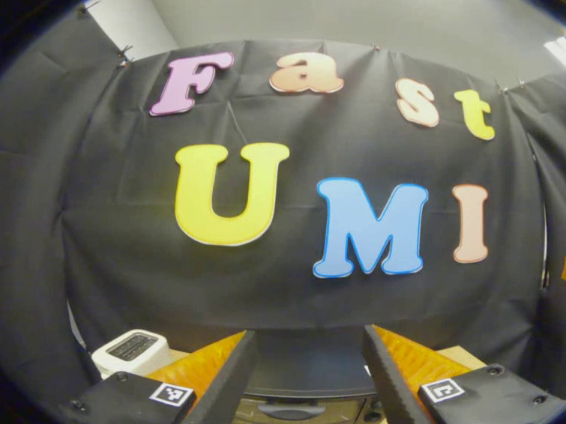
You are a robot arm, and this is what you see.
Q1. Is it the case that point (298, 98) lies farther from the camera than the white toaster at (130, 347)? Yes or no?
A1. Yes.

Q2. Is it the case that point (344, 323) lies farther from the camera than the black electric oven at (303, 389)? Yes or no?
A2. Yes.

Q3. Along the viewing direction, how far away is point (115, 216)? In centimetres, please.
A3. Approximately 66.7 centimetres.

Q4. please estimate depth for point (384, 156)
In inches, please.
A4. Approximately 26.7 inches.

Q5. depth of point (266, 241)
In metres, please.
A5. Approximately 0.653 metres.

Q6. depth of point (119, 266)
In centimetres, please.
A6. Approximately 65.4 centimetres.

